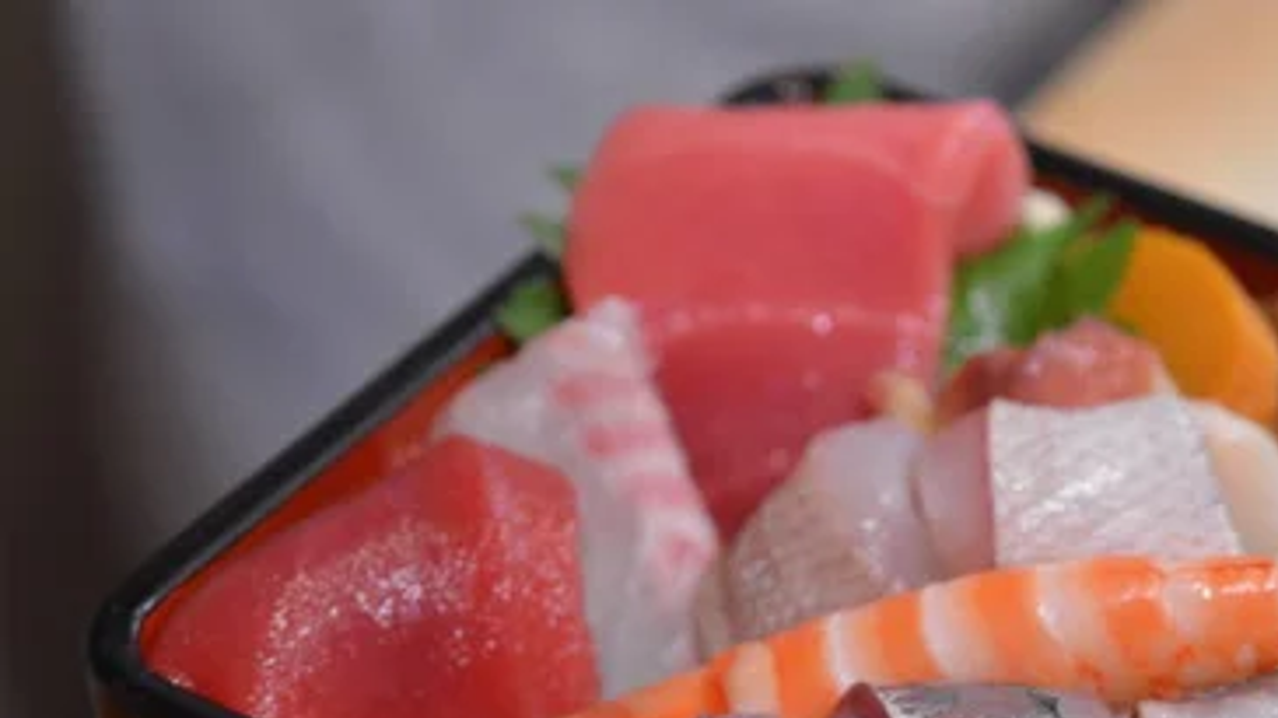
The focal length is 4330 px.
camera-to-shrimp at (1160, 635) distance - 45.8 centimeters
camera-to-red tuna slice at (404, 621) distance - 46.5 centimeters
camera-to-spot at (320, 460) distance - 47.6 centimeters
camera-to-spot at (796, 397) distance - 51.0 centimeters
